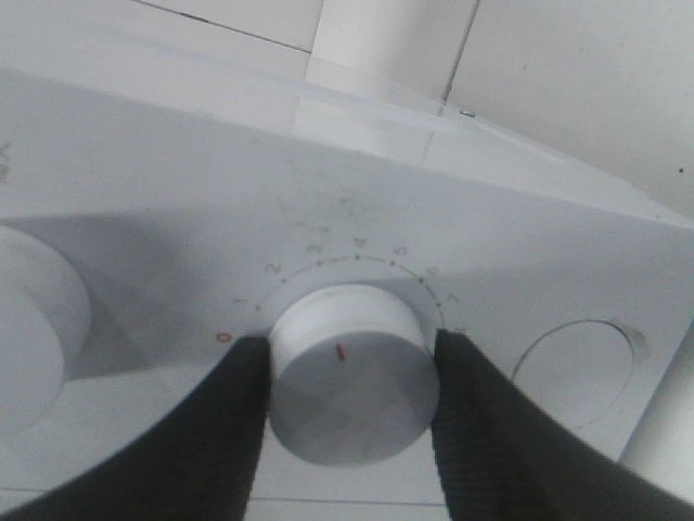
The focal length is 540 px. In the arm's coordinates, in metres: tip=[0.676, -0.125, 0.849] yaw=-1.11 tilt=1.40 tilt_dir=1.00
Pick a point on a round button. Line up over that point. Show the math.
Round button: pixel (575, 376)
Where the gripper would land: (348, 380)
Offset right in the picture: about 0.000 m
Offset up in the picture: about 0.009 m
Picture right, in the arm's axes = (cos(yaw), sin(yaw)) = (cos(-1.11), sin(-1.11)) = (0.445, -0.896)
Picture up, in the arm's axes = (-sin(yaw), cos(yaw)) = (0.896, 0.445)
Move = offset right * picture right + offset up * picture up = 0.000 * (0.445, -0.896) + 0.009 * (0.896, 0.445) = (0.008, 0.004) m
New position = tip + move = (0.676, -0.125) + (0.008, 0.004) = (0.684, -0.121) m
Length of the move = sqrt(0.008^2 + 0.004^2) = 0.009 m
Already lined up (within 0.02 m)? 0.009 < 0.02, so yes
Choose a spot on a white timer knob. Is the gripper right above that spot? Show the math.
White timer knob: pixel (349, 380)
Where the gripper would land: (348, 380)
Offset right in the picture: about 0.013 m
Offset up in the picture: about -0.006 m
Picture right, in the arm's axes = (cos(yaw), sin(yaw)) = (cos(-1.11), sin(-1.11)) = (0.445, -0.896)
Picture up, in the arm's axes = (-sin(yaw), cos(yaw)) = (0.896, 0.445)
Move = offset right * picture right + offset up * picture up = 0.013 * (0.445, -0.896) + (-0.006) * (0.896, 0.445) = (0.000, -0.014) m
New position = tip + move = (0.676, -0.125) + (0.000, -0.014) = (0.676, -0.139) m
Length of the move = sqrt(0.000^2 + (-0.014)^2) = 0.014 m
Lined up (within 0.02 m)? 0.014 < 0.02, so yes
